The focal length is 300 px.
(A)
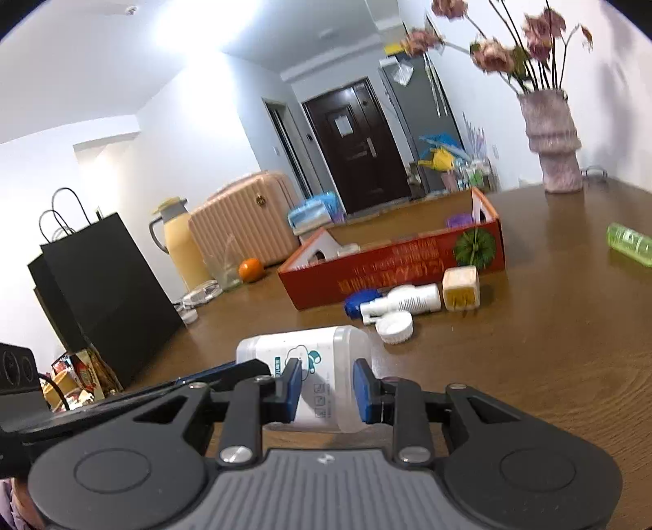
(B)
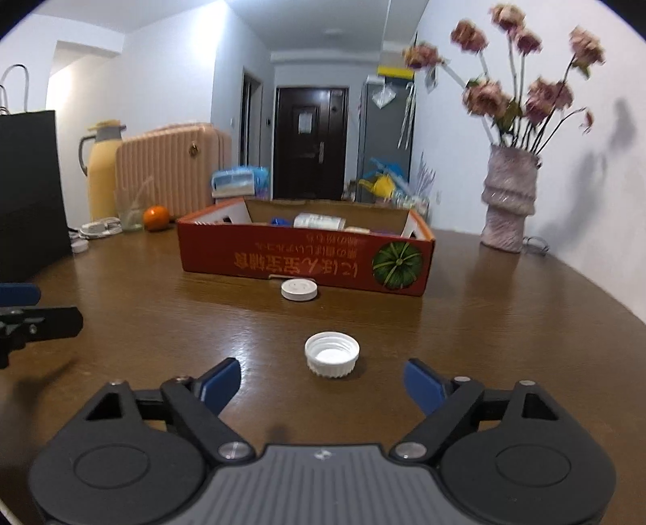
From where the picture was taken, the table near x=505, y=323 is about 29.9 cm away.
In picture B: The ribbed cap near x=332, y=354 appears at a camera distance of 22.3 cm.
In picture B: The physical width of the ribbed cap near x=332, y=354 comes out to 4.0 cm.
